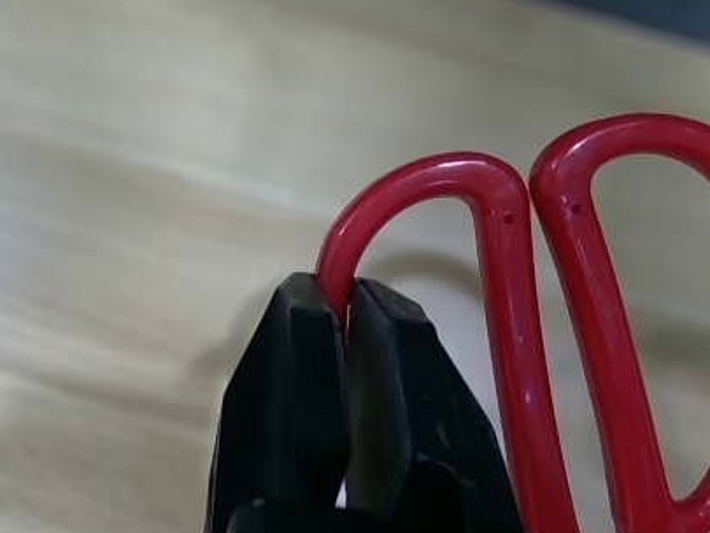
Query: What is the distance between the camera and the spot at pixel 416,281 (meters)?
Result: 0.217
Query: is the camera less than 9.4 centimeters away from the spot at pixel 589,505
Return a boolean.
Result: False
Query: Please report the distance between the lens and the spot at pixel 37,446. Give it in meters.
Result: 0.198
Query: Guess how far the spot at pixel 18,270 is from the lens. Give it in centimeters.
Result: 21.2
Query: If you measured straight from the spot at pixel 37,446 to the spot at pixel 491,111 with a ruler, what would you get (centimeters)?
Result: 17.8
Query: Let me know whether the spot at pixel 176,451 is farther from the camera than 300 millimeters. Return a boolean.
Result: False
